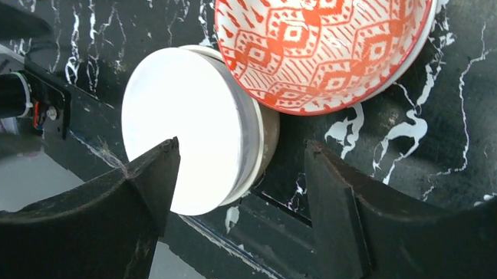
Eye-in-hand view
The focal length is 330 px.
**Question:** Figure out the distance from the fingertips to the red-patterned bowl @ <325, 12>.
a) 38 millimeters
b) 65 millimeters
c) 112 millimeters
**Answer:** c

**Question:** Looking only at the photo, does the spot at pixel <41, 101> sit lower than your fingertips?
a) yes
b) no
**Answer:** b

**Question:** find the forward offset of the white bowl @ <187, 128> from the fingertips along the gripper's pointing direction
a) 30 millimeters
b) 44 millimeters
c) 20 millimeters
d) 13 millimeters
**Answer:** b

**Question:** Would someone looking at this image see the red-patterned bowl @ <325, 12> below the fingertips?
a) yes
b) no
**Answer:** b

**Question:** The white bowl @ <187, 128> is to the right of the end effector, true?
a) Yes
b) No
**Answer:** b

